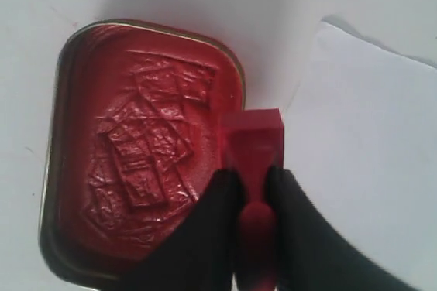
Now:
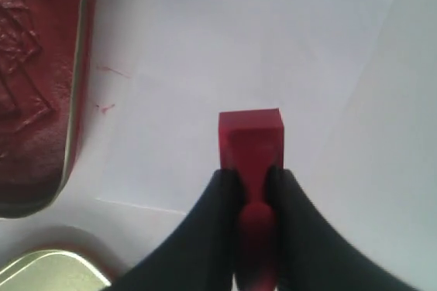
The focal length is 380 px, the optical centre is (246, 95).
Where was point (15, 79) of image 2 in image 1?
[167, 176]
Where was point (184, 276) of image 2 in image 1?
on the gripper
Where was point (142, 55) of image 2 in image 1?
hidden
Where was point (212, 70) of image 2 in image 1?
[332, 171]
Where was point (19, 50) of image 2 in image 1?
[174, 153]
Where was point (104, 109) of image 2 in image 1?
hidden
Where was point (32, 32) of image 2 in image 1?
[187, 140]
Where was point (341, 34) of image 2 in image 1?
out of view
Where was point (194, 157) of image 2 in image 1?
hidden
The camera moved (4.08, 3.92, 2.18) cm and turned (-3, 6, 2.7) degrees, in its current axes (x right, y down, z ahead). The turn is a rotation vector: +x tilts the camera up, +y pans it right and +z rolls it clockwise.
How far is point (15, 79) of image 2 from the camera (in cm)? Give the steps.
Match in image 1: (167, 176)
Lens distortion: small
With the camera's turn undone = (167, 176) rotated by (3, -6, -2.7) degrees = (129, 162)
Parallax in x = 129 - 15 = 114 px
Pixels from centre = 129 - 246 = -117 px
Depth = (focal length · move right - pixels from centre · move ahead) / parallax = (380 · 4.08 - (-117) · 2.18) / 114 = (1550.4 - (-255.06)) / 114 = 1805.46 / 114 = 15.8 cm
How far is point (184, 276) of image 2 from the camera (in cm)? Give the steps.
Match in image 1: it moves with the camera, so can't triangulate
Depth ≈ 6.5 cm
